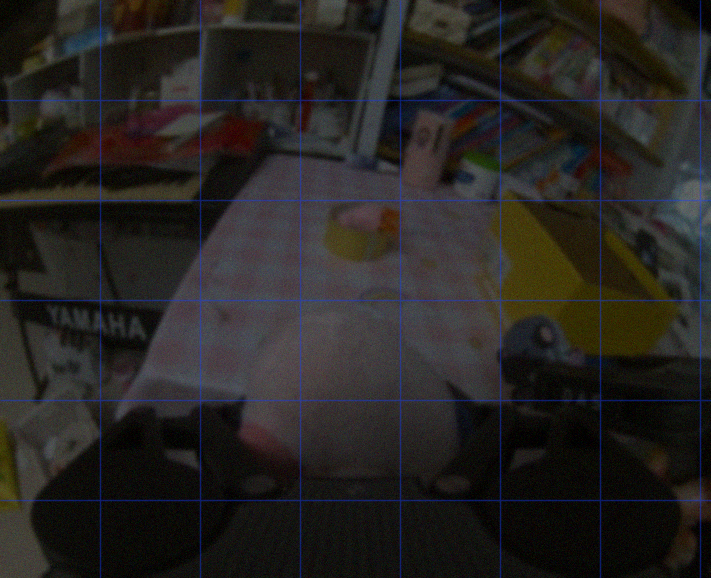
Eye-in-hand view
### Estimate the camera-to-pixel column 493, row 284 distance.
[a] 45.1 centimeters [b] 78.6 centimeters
[a]

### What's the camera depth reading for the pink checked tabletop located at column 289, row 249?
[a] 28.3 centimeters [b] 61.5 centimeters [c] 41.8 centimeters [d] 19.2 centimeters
[c]

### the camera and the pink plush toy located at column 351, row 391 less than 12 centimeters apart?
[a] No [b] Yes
[b]

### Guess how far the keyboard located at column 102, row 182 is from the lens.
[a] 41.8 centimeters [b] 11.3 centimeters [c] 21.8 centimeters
[a]

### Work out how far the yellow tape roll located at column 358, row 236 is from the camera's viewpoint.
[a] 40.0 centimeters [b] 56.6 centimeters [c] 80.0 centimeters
[a]

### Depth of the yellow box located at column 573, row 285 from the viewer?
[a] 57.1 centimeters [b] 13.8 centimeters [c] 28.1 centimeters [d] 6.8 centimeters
[c]

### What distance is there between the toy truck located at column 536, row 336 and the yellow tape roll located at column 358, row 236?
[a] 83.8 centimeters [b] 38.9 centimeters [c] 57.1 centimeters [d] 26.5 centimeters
[d]

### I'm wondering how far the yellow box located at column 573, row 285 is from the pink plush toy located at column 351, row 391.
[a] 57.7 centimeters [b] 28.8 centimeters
[b]

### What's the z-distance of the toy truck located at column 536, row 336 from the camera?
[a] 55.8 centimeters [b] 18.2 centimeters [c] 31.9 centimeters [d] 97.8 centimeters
[b]

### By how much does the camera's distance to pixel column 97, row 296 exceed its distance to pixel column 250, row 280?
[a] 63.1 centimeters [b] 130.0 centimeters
[a]

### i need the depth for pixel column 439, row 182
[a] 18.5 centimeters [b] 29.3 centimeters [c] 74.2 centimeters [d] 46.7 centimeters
[c]

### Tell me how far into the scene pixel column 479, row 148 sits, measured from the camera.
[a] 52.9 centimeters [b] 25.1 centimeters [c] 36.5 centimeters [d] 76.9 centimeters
[d]

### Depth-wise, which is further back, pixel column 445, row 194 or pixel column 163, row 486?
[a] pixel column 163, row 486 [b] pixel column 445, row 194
[b]

